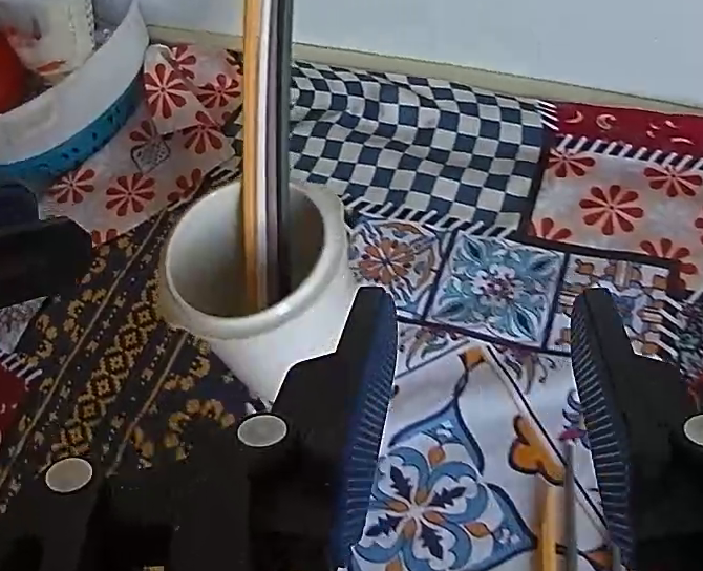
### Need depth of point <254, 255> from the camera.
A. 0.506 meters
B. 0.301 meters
B

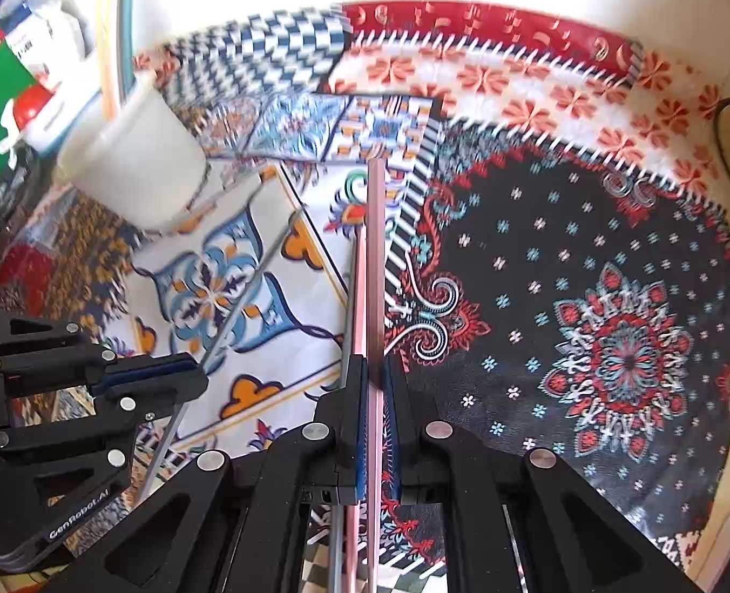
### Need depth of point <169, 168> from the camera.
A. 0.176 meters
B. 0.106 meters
A

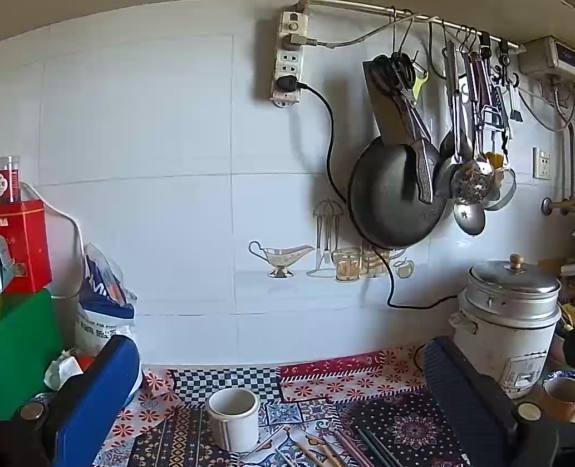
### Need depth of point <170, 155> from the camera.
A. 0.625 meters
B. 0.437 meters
A

